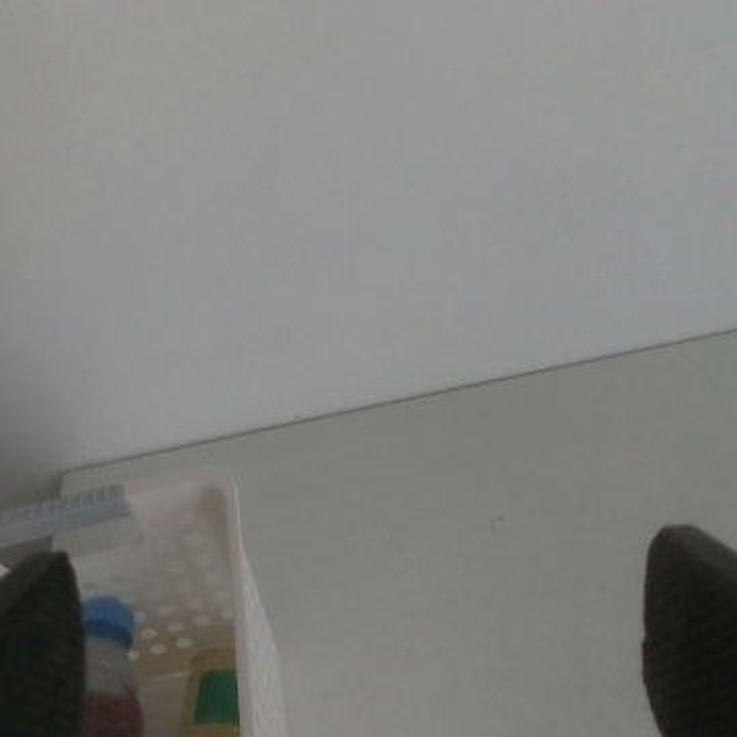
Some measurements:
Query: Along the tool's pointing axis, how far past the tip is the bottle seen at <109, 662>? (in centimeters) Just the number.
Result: 27.7
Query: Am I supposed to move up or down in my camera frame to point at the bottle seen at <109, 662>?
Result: down
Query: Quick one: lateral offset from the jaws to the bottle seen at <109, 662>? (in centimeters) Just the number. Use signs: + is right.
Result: -12.0
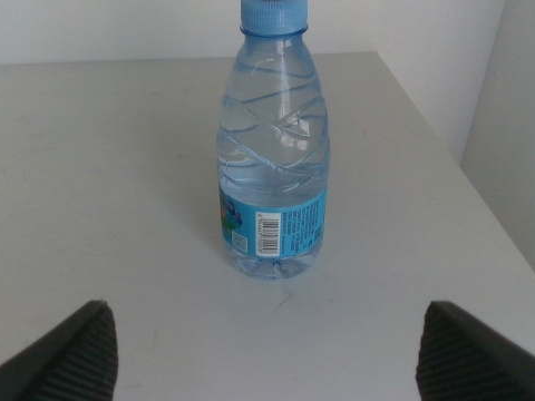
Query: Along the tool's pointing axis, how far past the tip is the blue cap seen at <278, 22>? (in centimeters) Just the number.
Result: 14.3
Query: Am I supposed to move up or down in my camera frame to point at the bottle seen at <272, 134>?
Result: up
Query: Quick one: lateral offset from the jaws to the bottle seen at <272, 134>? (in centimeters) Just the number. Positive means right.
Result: 0.7
